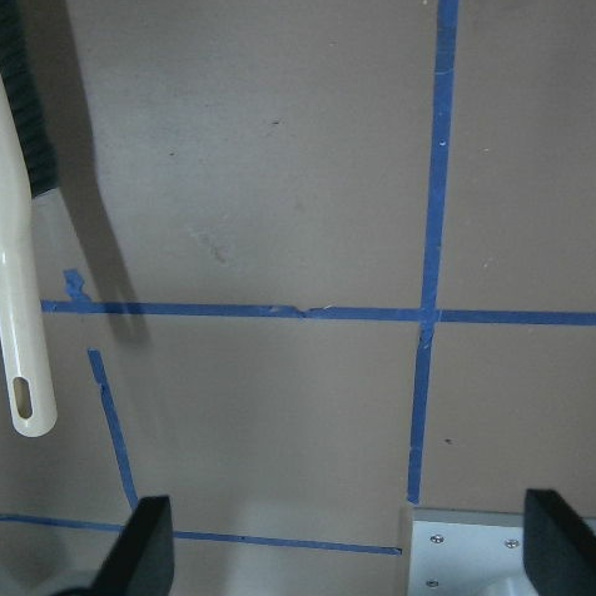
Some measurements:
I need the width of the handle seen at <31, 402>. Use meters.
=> roughly 0.024 meters
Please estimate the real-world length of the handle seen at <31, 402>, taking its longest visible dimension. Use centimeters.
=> roughly 11.1 centimeters
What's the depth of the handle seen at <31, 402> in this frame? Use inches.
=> roughly 12.9 inches
